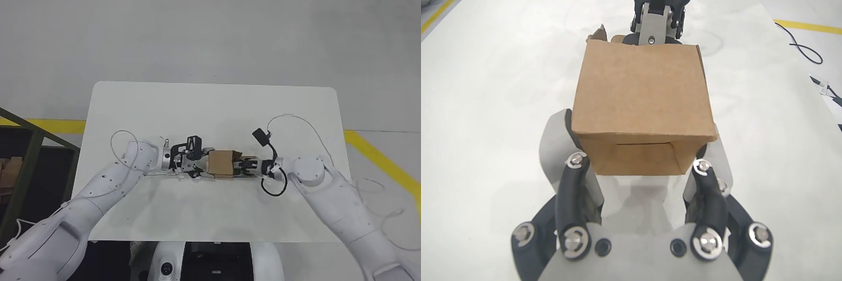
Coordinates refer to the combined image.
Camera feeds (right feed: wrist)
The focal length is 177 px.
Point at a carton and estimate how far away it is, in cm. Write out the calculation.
Pixel: (643, 91)
Opposite edges: (573, 105), (710, 105)
Span in the image = 710 - 573 = 137 px
True span ≈ 7.7 cm
Depth = focal length * true span / span in the image = 177 * 7.7 / 137 = 9.9 cm
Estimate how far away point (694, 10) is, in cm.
31.2
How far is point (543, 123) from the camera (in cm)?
18.2
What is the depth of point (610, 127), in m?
0.086
